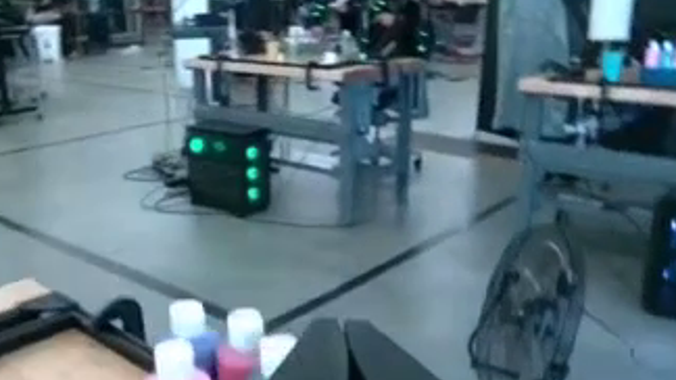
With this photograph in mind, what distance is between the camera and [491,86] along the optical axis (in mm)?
5301

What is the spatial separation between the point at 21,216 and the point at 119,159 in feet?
4.040

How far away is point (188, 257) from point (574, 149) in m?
1.817

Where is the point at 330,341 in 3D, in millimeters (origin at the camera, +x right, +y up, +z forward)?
(-1, -21, 94)

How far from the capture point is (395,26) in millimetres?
3822

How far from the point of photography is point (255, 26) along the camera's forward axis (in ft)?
13.128

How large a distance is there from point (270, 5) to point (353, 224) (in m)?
1.368

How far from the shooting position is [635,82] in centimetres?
284.0

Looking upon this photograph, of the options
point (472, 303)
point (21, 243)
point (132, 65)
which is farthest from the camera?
point (132, 65)

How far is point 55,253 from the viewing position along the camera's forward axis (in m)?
3.229

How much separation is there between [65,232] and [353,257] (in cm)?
153.2

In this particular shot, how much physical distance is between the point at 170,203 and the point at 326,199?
0.934 metres

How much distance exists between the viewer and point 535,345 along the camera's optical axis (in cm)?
191.9

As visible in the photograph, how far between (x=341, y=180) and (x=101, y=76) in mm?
3144

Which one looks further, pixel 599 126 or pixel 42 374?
pixel 599 126

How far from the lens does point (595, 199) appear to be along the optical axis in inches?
123.09

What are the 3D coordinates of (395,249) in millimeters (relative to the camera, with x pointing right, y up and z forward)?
(274, -295, 3355)

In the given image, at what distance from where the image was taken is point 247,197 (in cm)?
380.8

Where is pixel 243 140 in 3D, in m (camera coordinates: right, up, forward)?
(-0.534, 0.269, 3.769)

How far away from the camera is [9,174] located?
449.6 centimetres

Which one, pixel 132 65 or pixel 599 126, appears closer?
pixel 599 126

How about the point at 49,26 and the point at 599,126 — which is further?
the point at 49,26

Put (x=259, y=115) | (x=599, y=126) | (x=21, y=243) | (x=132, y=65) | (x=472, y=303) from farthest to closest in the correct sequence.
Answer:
1. (x=132, y=65)
2. (x=259, y=115)
3. (x=21, y=243)
4. (x=599, y=126)
5. (x=472, y=303)
